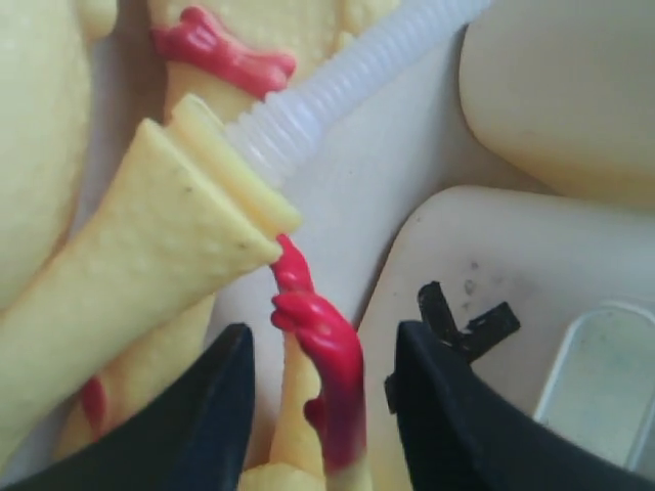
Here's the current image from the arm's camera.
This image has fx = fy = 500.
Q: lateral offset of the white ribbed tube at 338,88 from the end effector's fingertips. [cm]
0.3 to the right

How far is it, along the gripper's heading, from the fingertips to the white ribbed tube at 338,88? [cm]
1.1

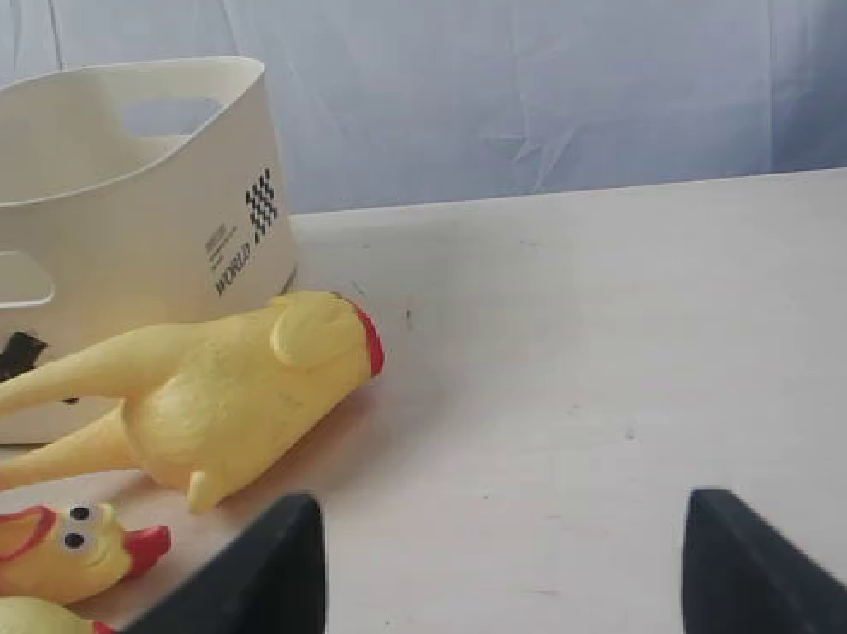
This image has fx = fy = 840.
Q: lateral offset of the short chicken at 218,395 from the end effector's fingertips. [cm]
12.3 to the left

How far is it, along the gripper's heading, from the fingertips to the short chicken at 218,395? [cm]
23.8

